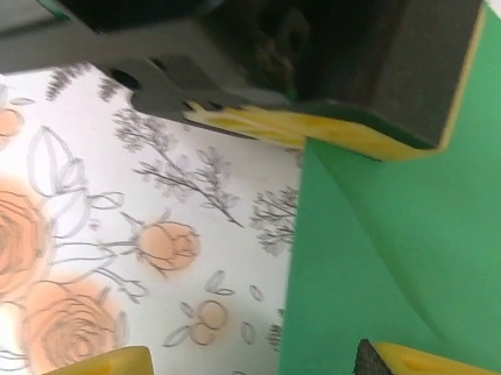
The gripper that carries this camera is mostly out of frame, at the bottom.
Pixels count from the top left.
### L/R offset to the green sheet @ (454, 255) from the tips? Tell me briefly.
6.6 cm right, more or less.

### how far is the green sheet in front of gripper along the direction its pointing
Tell me briefly.
About 5.6 cm along the axis.

